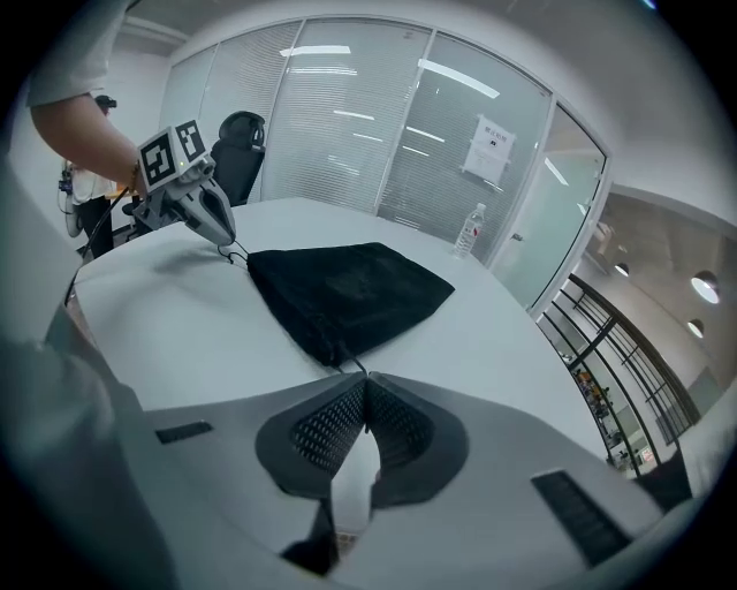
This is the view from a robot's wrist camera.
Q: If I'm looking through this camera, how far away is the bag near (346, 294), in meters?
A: 0.233 m
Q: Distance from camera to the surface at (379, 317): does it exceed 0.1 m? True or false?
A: true
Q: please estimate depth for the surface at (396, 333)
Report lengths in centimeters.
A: 20.1 cm
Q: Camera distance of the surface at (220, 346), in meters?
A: 0.132 m
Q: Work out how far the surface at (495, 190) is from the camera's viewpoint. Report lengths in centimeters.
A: 106.9 cm
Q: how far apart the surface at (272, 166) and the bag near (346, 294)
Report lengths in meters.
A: 1.646 m
